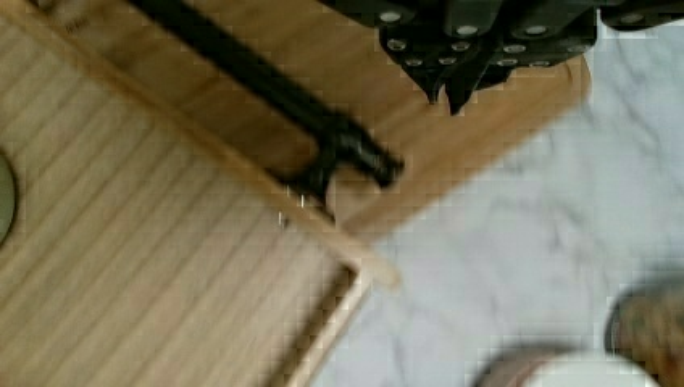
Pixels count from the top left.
By my estimate, the spot at (133, 365) is 34.1 centimetres from the camera.
The camera depth at the spot at (491, 323) is 40.2 centimetres.
In camera coordinates, the spot at (426, 176) has a depth of 39.4 centimetres.
Straight-line distance, the spot at (12, 303) to the spot at (133, 365): 9.2 centimetres.
Taking the spot at (12, 303) as the reference, the spot at (533, 116) is farther away by 6.9 centimetres.
The spot at (399, 212) is at a depth of 38.8 centimetres.
The z-distance from the camera to the spot at (26, 176) is 35.0 centimetres.
